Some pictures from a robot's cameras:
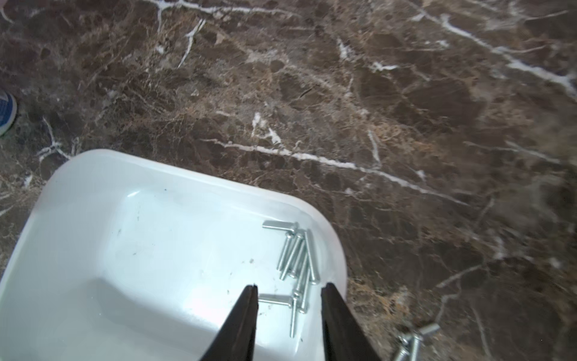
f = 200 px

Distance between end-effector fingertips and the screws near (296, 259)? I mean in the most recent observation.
9.9 cm
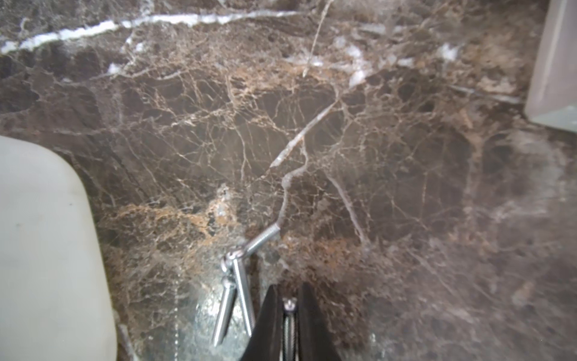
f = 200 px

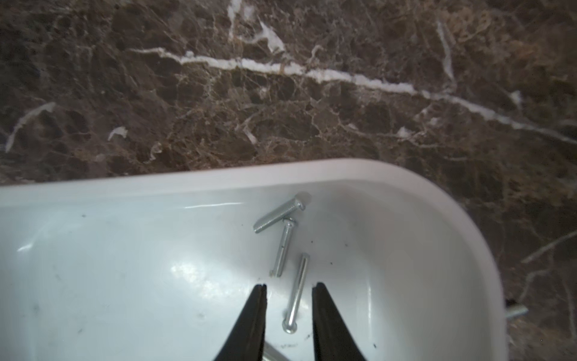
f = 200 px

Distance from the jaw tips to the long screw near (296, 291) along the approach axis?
2.1 cm
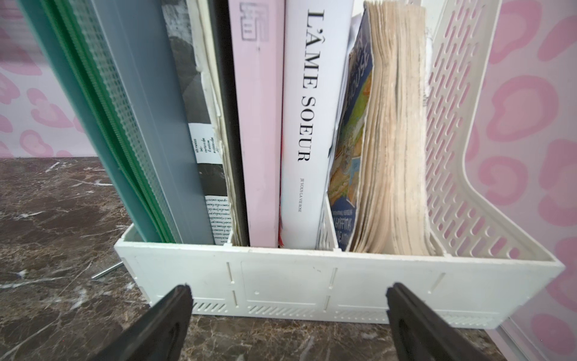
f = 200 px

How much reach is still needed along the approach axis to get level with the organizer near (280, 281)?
4.8 cm
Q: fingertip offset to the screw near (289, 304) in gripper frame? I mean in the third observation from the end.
Right: 0.1 cm, down: 0.3 cm, back: 0.2 cm
